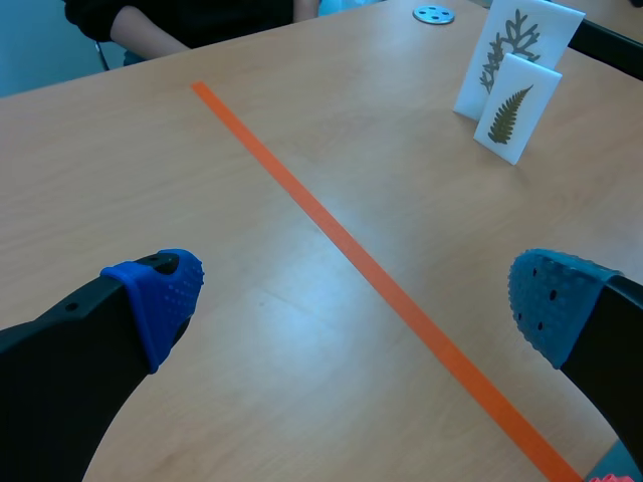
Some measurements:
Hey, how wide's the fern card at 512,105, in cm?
approx. 6.1 cm
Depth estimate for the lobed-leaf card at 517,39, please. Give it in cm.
approx. 43.6 cm
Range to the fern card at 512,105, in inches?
approx. 17.2 in
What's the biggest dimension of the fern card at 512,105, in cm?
approx. 10.2 cm
